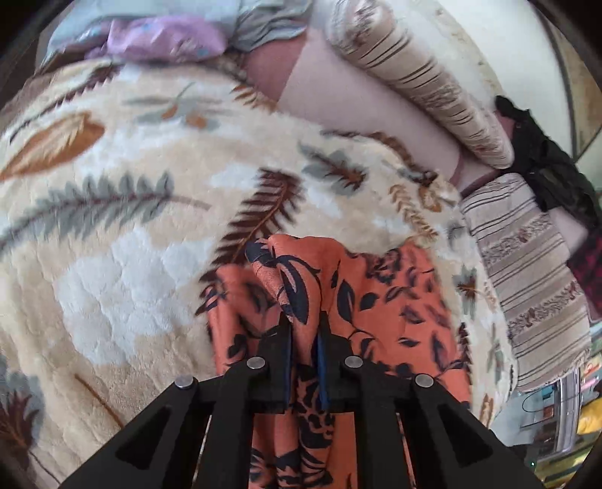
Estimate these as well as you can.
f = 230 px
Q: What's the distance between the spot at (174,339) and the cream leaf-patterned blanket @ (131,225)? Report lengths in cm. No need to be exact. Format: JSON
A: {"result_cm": 9}
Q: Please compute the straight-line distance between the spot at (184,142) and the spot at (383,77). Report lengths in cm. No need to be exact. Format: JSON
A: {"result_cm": 45}
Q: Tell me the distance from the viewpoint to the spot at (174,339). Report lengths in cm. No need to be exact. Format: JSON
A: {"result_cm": 13}
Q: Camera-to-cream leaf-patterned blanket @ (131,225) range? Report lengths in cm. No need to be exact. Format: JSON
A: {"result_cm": 14}
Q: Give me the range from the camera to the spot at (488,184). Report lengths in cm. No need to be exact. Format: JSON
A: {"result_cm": 61}
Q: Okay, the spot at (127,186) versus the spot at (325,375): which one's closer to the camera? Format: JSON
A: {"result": "spot at (325,375)"}
